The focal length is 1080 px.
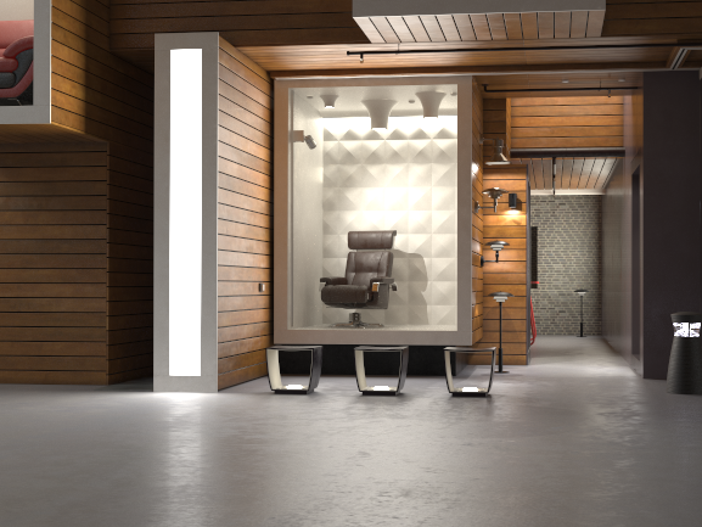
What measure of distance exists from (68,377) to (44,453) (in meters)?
4.18

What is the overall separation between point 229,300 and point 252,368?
3.28 feet

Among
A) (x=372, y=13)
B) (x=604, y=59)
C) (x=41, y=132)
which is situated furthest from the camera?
(x=604, y=59)

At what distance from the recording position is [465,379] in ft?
34.4

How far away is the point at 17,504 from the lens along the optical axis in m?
4.58

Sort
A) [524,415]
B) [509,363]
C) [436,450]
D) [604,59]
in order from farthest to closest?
[509,363]
[604,59]
[524,415]
[436,450]

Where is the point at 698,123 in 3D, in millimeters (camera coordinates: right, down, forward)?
(3411, -1373, 10400)

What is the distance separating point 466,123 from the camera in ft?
35.0

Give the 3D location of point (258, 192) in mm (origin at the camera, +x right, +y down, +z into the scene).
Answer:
(-896, -686, 10588)

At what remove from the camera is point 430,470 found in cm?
532

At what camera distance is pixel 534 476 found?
512 centimetres

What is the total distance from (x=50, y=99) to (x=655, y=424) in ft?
17.6

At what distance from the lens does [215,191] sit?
9.32m

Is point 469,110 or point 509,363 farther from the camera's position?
point 509,363

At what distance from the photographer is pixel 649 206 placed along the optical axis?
1047 cm

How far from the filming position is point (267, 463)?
558 cm

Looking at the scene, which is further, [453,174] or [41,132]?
[453,174]

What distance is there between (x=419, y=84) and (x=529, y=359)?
13.6 ft

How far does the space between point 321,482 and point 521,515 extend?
3.66ft

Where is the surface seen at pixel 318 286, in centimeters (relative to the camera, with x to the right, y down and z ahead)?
(-37, 27, 1238)

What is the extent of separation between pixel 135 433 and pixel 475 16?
4.24 metres

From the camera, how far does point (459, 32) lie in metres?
9.22

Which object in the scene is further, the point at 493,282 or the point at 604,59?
the point at 493,282
